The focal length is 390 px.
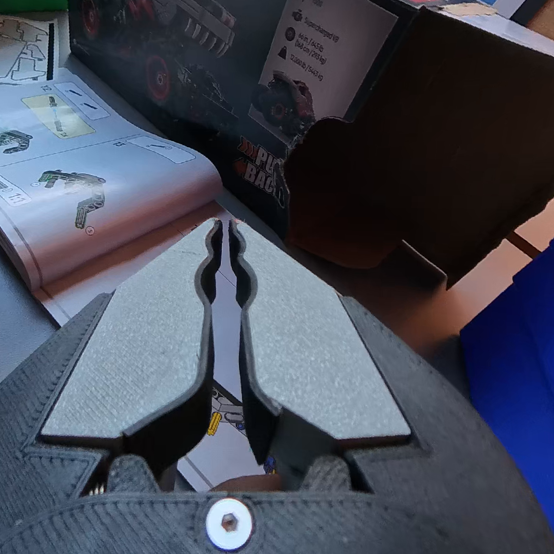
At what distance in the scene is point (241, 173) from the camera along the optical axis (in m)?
0.253

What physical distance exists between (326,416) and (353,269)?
202 millimetres

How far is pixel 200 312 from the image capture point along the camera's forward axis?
90 mm

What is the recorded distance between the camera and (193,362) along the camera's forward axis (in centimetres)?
7.7

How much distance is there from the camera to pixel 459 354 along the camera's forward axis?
9.97 inches

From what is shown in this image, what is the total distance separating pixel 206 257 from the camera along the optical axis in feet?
0.356

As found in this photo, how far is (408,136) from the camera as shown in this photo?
236mm

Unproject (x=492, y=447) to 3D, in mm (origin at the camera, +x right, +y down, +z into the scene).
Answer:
(34, 28, 70)

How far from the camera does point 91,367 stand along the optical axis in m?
0.073

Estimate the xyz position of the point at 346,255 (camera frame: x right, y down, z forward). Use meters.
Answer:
(0.043, -0.014, 0.255)

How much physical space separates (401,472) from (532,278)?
0.187 metres

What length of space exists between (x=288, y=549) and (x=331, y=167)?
24.8 centimetres

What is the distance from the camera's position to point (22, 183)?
180mm

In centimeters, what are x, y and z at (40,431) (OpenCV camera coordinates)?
(-4.0, 2.6, 6.1)

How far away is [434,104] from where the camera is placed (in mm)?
216
